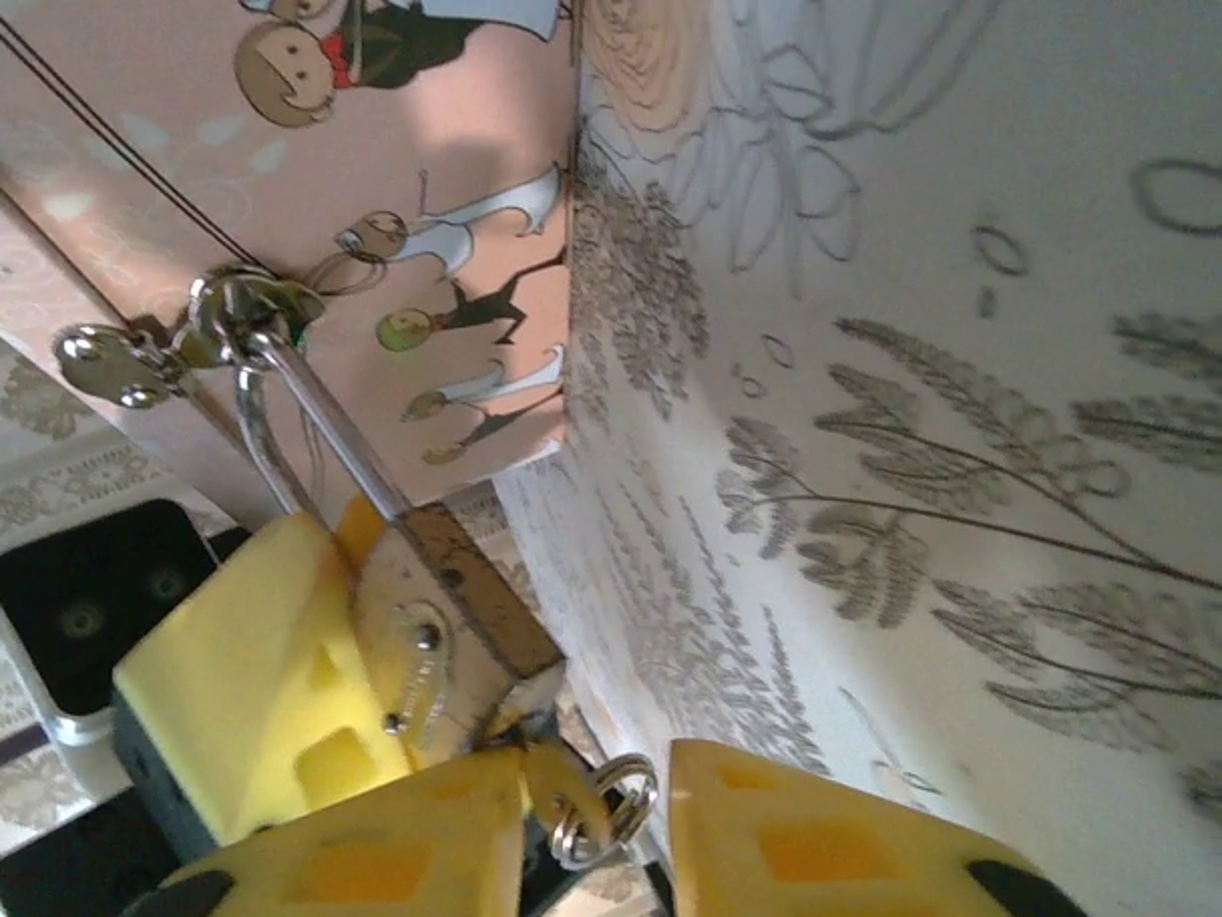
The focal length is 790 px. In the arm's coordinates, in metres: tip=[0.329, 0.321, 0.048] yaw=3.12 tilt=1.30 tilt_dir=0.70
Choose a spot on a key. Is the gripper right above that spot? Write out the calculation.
Key: at (539, 769)
Where the gripper would land: (850, 674)
Offset right in the image: about -0.003 m
Offset up in the image: about 0.007 m (measured in the arm's xy plane; from this camera angle, the point appears below the landing spot)
Image right, in the arm's axes = (cos(yaw), sin(yaw)) = (cos(3.12), sin(3.12)) = (-1.000, 0.022)
Image up, in the arm's axes = (-sin(yaw), cos(yaw)) = (-0.022, -1.000)
Move = offset right * image right + offset up * image up = -0.003 * (-1.000, 0.022) + 0.007 * (-0.022, -1.000) = (0.003, -0.007) m
Target = tip + move = (0.329, 0.321) + (0.003, -0.007) = (0.332, 0.314) m
Distance to move = sqrt(0.003^2 + (-0.007)^2) = 0.008 m
Lined up (within 0.02 m)? 0.008 < 0.02, so yes
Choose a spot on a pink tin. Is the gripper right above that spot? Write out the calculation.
Pink tin: at (97, 181)
Where the gripper would land: (850, 674)
Offset right in the image: about -0.079 m
Offset up in the image: about 0.033 m
Image right, in the arm's axes = (cos(yaw), sin(yaw)) = (cos(3.12), sin(3.12)) = (-1.000, 0.022)
Image up, in the arm's axes = (-sin(yaw), cos(yaw)) = (-0.022, -1.000)
Move = offset right * image right + offset up * image up = -0.079 * (-1.000, 0.022) + 0.033 * (-0.022, -1.000) = (0.078, -0.035) m
Target = tip + move = (0.329, 0.321) + (0.078, -0.035) = (0.407, 0.286) m
Distance to move = sqrt(0.078^2 + (-0.035)^2) = 0.085 m
Lined up (within 0.02 m)? 0.085 >= 0.02, so no
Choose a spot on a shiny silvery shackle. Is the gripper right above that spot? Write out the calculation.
Shiny silvery shackle: at (328, 433)
Where the gripper would land: (850, 674)
Offset right in the image: about -0.052 m
Offset up in the image: about 0.009 m
Image right, in the arm's axes = (cos(yaw), sin(yaw)) = (cos(3.12), sin(3.12)) = (-1.000, 0.022)
Image up, in the arm's axes = (-sin(yaw), cos(yaw)) = (-0.022, -1.000)
Move = offset right * image right + offset up * image up = -0.052 * (-1.000, 0.022) + 0.009 * (-0.022, -1.000) = (0.052, -0.010) m
Target = tip + move = (0.329, 0.321) + (0.052, -0.010) = (0.381, 0.311) m
Distance to move = sqrt(0.052^2 + (-0.010)^2) = 0.053 m
Lined up (within 0.02 m)? 0.053 >= 0.02, so no
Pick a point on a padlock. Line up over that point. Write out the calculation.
Padlock: at (463, 612)
Where the gripper would land: (850, 674)
Offset right in the image: about -0.020 m
Offset up in the image: about 0.017 m
Image right, in the arm's axes = (cos(yaw), sin(yaw)) = (cos(3.12), sin(3.12)) = (-1.000, 0.022)
Image up, in the arm's axes = (-sin(yaw), cos(yaw)) = (-0.022, -1.000)
Move = offset right * image right + offset up * image up = -0.020 * (-1.000, 0.022) + 0.017 * (-0.022, -1.000) = (0.020, -0.017) m
Target = tip + move = (0.329, 0.321) + (0.020, -0.017) = (0.349, 0.304) m
Distance to move = sqrt(0.020^2 + (-0.017)^2) = 0.026 m
Already lined up (within 0.02 m)? 0.026 >= 0.02, so no
